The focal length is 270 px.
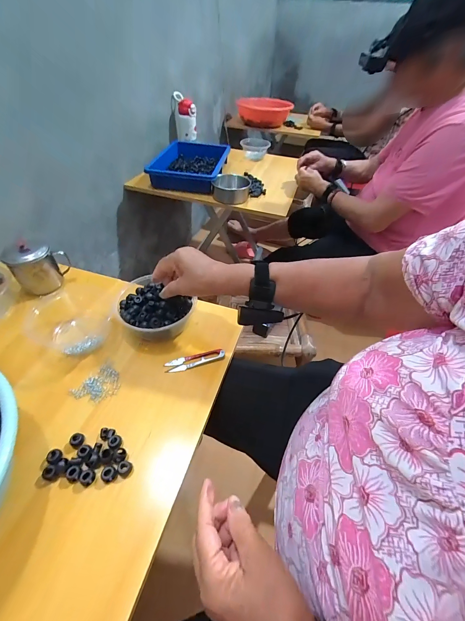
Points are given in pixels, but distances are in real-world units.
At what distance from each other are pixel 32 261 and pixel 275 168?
45.26 inches

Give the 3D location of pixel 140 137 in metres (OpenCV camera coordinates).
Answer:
(-0.407, -0.768, 1.199)

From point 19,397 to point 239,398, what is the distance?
33.2cm

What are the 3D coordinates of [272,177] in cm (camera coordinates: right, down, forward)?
(20.1, -66.0, 134.0)

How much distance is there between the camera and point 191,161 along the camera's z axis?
1.11 meters

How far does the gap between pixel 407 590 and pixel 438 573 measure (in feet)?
0.08

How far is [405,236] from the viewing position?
848 millimetres

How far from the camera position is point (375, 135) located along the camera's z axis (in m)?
1.76

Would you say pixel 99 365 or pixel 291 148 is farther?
pixel 291 148

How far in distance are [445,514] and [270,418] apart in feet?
0.96

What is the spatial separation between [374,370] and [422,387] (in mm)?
43

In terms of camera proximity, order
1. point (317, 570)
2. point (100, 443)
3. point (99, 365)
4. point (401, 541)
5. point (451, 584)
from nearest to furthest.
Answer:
point (451, 584) → point (401, 541) → point (317, 570) → point (100, 443) → point (99, 365)

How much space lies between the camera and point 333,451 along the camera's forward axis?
232 mm

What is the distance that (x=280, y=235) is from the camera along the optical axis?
147.1 cm

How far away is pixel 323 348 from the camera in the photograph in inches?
33.77

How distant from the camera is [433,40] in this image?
66.2 centimetres

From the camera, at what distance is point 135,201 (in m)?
1.16

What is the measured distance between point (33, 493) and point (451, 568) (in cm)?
41.1

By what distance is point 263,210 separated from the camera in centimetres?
88.7

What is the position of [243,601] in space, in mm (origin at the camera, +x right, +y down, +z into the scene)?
(9, 232, 215)

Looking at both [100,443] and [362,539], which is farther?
[100,443]

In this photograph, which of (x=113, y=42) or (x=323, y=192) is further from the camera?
(x=113, y=42)

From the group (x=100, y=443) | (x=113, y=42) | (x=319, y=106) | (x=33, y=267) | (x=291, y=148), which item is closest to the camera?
(x=100, y=443)
